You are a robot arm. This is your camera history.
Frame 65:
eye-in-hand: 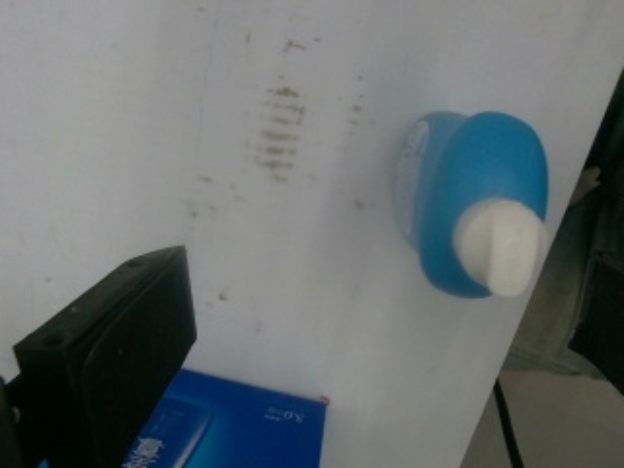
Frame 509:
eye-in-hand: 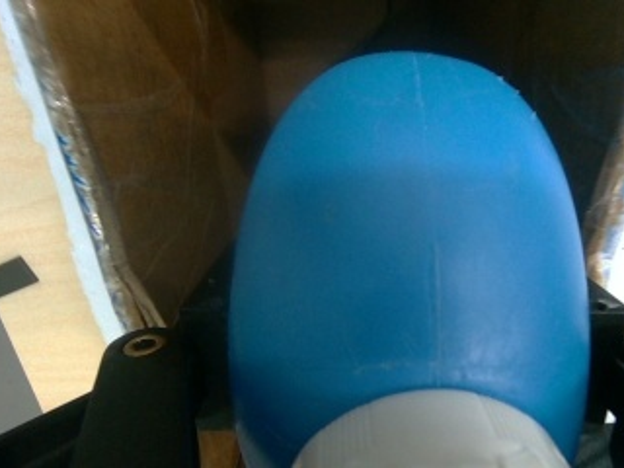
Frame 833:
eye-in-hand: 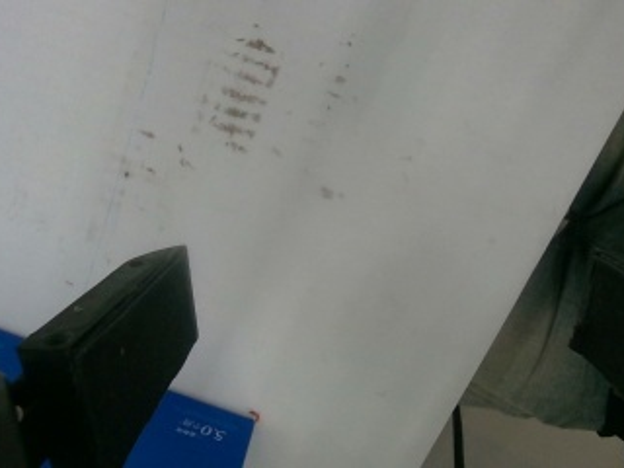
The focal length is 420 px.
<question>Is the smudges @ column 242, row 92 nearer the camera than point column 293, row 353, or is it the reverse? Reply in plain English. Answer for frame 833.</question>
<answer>That would be the smudges @ column 242, row 92.</answer>
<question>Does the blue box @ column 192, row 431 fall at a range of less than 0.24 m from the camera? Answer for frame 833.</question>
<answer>nope</answer>
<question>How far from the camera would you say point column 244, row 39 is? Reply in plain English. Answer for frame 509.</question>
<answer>The depth is 0.189 m.</answer>
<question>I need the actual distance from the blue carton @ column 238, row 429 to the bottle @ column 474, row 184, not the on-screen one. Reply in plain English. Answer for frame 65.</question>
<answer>Looks like 0.277 m.</answer>
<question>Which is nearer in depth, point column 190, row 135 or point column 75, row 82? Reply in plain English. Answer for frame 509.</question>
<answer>Point column 75, row 82 is in front.</answer>
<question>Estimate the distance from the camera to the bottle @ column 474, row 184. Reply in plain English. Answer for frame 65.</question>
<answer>About 0.170 m from the camera.</answer>
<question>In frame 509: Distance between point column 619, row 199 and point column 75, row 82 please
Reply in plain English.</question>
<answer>Just about 0.102 m.</answer>
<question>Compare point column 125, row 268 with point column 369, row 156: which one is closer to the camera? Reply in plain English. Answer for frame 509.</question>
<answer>Point column 369, row 156, it seems.</answer>
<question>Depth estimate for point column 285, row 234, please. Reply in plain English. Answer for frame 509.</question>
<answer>Roughly 0.070 m from the viewpoint.</answer>
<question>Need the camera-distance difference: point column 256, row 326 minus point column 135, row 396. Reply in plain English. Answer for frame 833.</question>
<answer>About 0.244 m further away.</answer>
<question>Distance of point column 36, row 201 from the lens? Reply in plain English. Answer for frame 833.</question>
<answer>Somewhere near 0.306 m.</answer>
